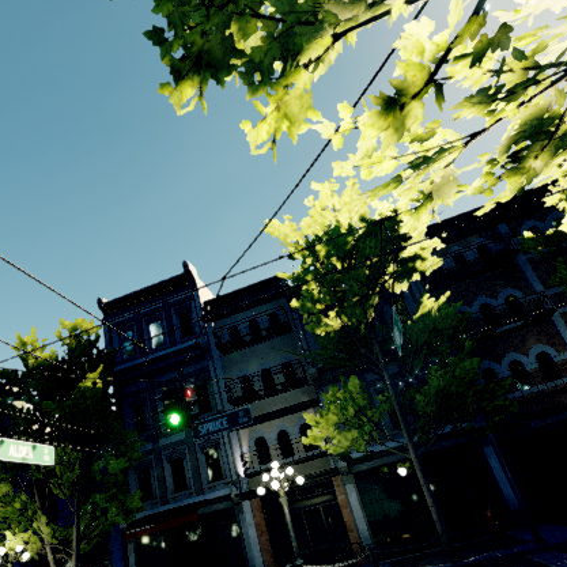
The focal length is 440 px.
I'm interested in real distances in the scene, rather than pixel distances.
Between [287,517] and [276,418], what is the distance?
571cm

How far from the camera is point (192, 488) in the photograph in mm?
16953

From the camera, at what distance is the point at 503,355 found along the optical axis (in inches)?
671

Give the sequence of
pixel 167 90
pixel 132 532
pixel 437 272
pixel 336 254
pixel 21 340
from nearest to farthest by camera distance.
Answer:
pixel 167 90 → pixel 336 254 → pixel 132 532 → pixel 21 340 → pixel 437 272

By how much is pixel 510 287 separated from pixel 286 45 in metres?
18.4

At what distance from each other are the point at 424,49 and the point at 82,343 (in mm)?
16878

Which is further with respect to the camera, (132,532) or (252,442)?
(252,442)

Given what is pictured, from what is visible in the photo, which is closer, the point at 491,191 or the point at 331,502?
the point at 491,191

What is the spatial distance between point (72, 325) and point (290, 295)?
912cm

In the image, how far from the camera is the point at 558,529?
12065 mm

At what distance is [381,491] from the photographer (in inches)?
611

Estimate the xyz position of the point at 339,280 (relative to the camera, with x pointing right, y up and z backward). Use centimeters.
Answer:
(155, -1, -1284)

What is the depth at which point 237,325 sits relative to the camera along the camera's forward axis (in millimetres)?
20080

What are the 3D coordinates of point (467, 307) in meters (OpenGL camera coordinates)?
(7.29, -1.13, -18.17)

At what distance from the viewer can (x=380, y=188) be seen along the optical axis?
2925mm

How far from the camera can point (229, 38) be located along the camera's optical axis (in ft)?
7.04

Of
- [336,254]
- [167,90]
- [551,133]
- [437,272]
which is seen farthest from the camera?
[437,272]

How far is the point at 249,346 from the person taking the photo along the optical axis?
762 inches

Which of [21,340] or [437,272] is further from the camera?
[437,272]

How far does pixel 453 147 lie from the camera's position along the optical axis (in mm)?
2779

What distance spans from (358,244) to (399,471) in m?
8.87

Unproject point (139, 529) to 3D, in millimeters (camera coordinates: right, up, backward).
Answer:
(-5429, -9267, -14931)

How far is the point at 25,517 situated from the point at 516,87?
1685cm
